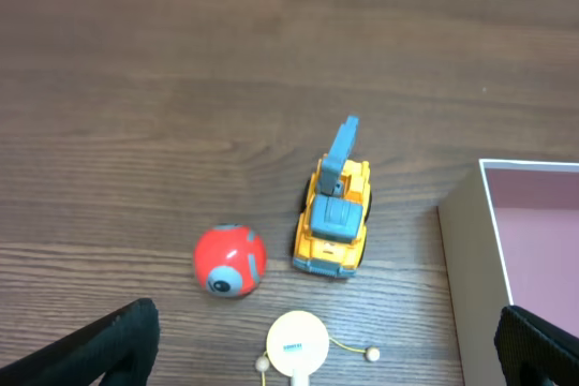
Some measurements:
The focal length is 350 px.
Physically, the yellow toy truck located at <336, 207> is about 13.8 cm in length.
A gripper closing on the yellow toy truck located at <336, 207> needs an opening of about 5.9 cm.
The estimated depth of the yellow toy truck located at <336, 207> from the camera is 27.1 cm.
